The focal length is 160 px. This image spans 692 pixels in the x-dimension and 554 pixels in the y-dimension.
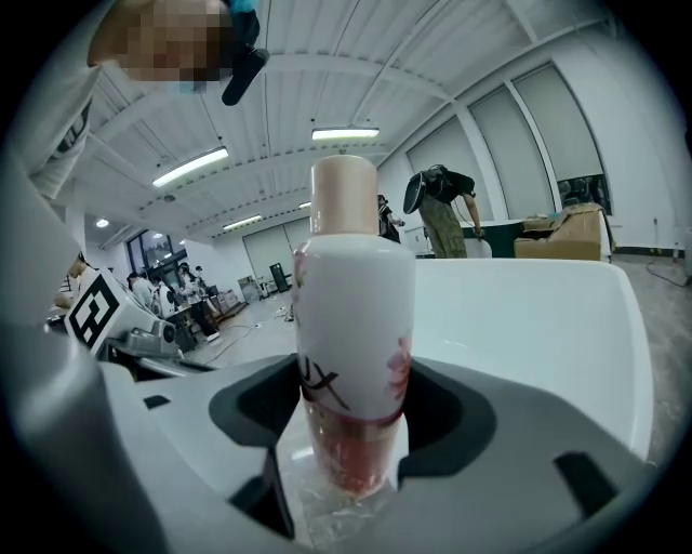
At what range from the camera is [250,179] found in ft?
10.24

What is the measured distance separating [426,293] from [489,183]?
271.4cm

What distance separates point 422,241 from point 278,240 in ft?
17.56

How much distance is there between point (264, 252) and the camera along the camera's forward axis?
241.02 inches

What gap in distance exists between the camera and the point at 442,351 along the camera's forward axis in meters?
0.84

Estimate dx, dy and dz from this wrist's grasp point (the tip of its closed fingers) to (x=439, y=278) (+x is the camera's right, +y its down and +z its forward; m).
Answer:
(0.557, -0.050, 0.801)

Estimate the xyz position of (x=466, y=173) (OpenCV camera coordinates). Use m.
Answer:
(2.247, -1.986, 2.380)

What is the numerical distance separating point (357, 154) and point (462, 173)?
7.654ft

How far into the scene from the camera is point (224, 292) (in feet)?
18.39

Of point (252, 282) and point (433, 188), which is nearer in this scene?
point (433, 188)

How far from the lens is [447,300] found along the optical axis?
0.88 metres

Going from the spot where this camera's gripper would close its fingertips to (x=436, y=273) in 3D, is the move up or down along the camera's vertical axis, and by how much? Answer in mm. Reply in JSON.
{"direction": "up", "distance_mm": 83}

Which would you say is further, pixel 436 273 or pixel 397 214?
pixel 397 214

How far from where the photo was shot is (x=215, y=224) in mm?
4167

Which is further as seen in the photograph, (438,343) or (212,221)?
(212,221)

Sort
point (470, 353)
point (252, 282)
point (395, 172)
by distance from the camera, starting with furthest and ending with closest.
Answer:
point (252, 282), point (395, 172), point (470, 353)

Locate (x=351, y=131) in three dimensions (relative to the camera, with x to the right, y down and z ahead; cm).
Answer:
(6.3, -248.8, 221.6)

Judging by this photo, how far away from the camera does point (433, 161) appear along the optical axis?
9.533ft

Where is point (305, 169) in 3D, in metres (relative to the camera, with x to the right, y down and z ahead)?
(-1.092, -2.781, 3.647)

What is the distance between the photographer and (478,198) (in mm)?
2380

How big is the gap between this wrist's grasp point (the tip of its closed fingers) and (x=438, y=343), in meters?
1.05

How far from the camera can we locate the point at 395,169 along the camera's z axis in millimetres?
3899

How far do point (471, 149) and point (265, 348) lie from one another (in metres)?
4.64

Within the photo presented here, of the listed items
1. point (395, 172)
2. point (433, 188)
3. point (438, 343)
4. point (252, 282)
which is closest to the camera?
point (438, 343)

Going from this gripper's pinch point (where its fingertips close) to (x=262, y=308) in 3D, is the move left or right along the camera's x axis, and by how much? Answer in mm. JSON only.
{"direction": "left", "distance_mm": 2442}

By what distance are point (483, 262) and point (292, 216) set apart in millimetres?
6799

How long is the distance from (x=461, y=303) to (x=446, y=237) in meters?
1.05
